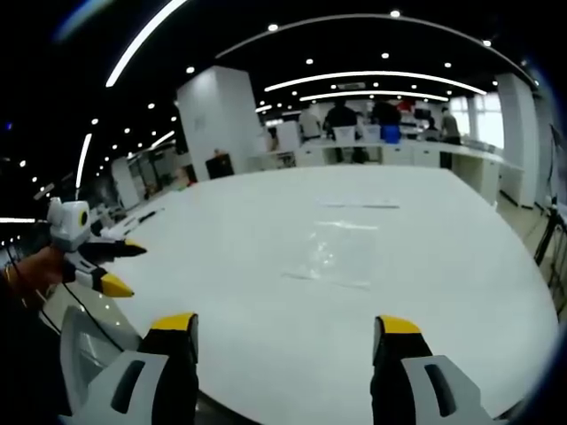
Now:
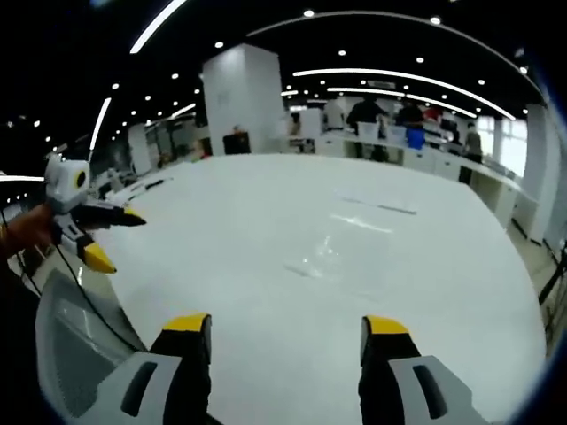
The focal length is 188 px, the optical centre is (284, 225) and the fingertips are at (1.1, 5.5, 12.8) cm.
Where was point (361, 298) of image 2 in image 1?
[358, 291]
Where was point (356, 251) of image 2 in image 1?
[347, 250]
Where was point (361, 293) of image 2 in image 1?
[356, 287]
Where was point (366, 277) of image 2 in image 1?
[359, 272]
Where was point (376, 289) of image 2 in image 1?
[370, 281]
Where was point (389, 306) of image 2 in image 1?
[387, 296]
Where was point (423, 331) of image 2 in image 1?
[424, 316]
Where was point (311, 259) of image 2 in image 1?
[305, 264]
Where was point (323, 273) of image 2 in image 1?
[319, 274]
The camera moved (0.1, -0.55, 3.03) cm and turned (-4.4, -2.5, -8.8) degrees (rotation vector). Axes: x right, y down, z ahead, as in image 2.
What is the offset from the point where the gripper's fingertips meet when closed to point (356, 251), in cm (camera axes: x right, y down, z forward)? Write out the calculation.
In image 1: (347, 250)
Lens distortion: small
With the camera's turn undone = (347, 250) rotated by (4.4, 2.5, 8.8) degrees = (352, 246)
Disparity in y = 246 - 251 = -5 px, too small to triangulate
Depth: about 34.1 cm
Right of the camera: about 13.8 cm
Down from the camera: about 4.9 cm
Offset = (right, down, depth) - fingertips = (13.8, 4.9, 34.1) - (1.1, 5.5, 12.8) = (12.7, -0.6, 21.3) cm
Would the fingertips close on that exact spot? no
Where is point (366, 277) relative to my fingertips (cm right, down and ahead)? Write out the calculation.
In image 1: (359, 272)
Lens distortion: small
With the camera's turn undone = (359, 272) rotated by (4.4, 2.5, 8.8) degrees = (360, 269)
Disparity in y = 269 - 277 = -8 px, too small to triangulate
Depth: about 28.2 cm
Right of the camera: about 13.5 cm
Down from the camera: about 8.6 cm
Offset = (right, down, depth) - fingertips = (13.5, 8.6, 28.2) - (1.1, 5.5, 12.8) = (12.4, 3.1, 15.4) cm
Would the fingertips close on that exact spot? no
